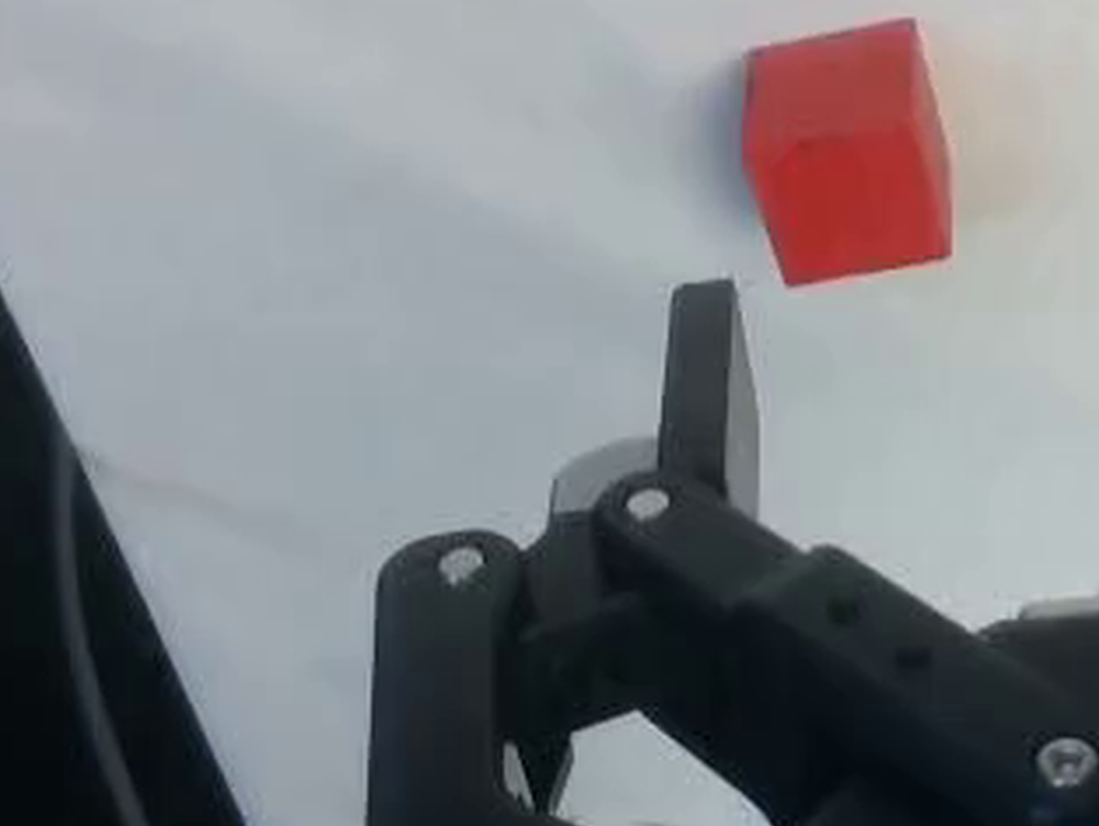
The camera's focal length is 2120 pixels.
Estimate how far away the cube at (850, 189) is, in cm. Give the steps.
Actual span ≈ 6.8 cm
Edge pixels: (820, 36), (867, 273)
Span in the image = √((867 - 820)² + (273 - 36)²) = 242 px
Distance from the camera = focal length × actual span / span in the image = 2120 × 6.8 / 242 = 59.6 cm
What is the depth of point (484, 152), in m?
0.637
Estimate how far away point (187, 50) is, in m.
0.615
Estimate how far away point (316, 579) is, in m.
0.774
